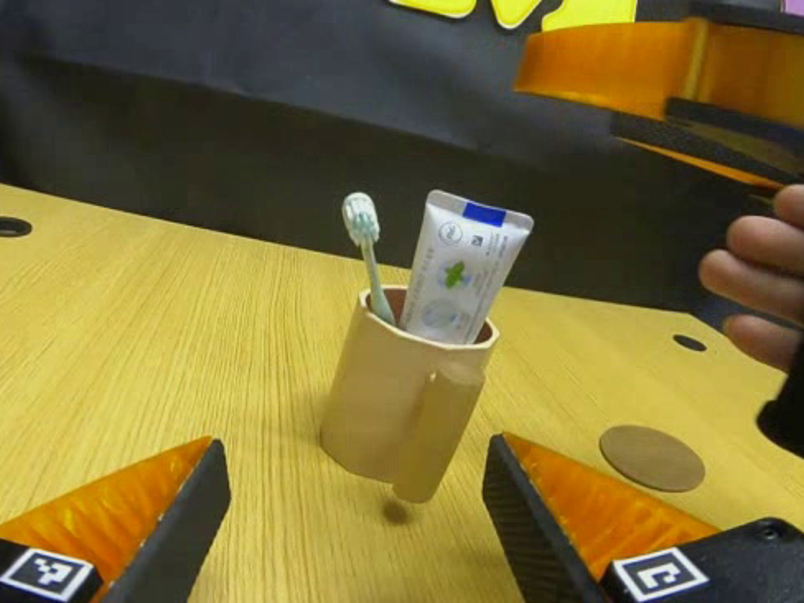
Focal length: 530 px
- Picture a shutter sliding down over the image from the top. Which gets covered first: the beige cup seen at 406,387 or the white toothpaste tube seen at 472,234?
a) the white toothpaste tube
b) the beige cup
- a)
- Would shoving the round brown coaster seen at 640,448 rightward bring it closer to the middle of the picture?
a) no
b) yes
- a)
